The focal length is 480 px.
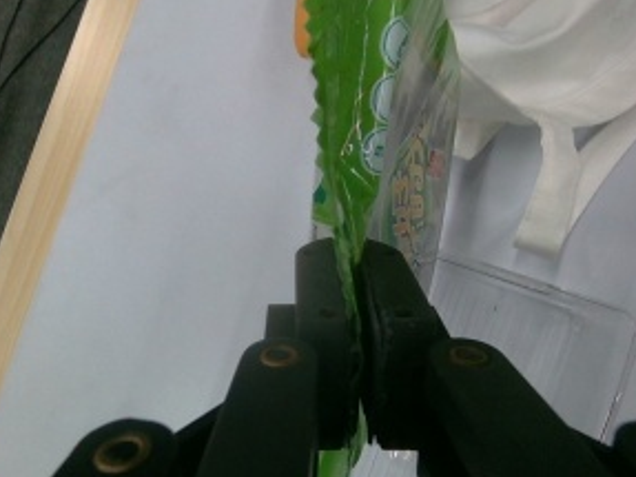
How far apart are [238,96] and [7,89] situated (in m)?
1.242

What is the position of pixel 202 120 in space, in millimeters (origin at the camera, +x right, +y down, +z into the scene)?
(-91, -92, 375)

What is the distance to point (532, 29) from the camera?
1.037 feet

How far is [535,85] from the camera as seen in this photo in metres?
0.321

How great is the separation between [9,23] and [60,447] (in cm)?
136.7

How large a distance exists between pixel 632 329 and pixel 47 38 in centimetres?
146.4

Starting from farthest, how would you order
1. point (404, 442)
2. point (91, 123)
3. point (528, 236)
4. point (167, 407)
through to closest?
point (91, 123) → point (167, 407) → point (528, 236) → point (404, 442)

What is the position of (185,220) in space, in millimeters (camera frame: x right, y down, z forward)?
(-104, -14, 370)

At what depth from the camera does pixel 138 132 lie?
1.270 ft

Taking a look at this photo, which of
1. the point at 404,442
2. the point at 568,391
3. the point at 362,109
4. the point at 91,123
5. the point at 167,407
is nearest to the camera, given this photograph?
the point at 404,442

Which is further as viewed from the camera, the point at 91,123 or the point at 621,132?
the point at 91,123

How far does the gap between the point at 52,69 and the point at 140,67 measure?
1074 millimetres

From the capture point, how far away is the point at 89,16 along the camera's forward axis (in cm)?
43.3

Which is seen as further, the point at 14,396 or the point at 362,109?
the point at 14,396

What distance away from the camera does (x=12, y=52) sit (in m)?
1.292

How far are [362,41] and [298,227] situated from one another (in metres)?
0.251

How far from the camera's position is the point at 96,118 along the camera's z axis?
416 mm

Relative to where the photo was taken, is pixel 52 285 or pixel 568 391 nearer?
pixel 568 391

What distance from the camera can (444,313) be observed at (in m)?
0.320

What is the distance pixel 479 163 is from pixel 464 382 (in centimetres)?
28.4

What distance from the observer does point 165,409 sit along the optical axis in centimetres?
35.7

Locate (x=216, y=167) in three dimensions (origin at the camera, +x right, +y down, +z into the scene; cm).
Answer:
(-7.9, -5.4, 36.8)

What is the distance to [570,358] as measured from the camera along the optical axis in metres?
0.303
